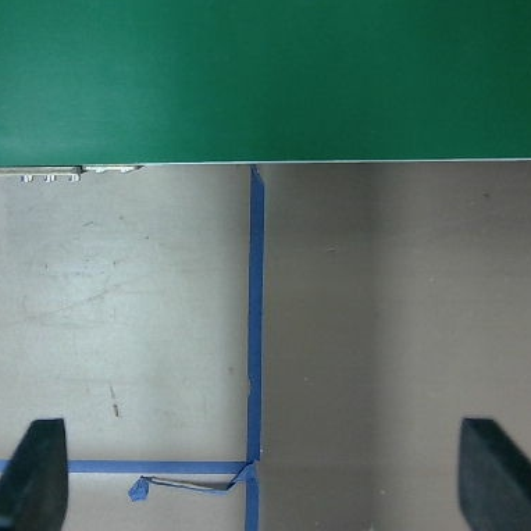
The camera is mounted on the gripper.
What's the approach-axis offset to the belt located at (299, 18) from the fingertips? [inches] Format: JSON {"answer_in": 9}
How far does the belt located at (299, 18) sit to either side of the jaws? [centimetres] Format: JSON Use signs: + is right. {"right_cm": 3}
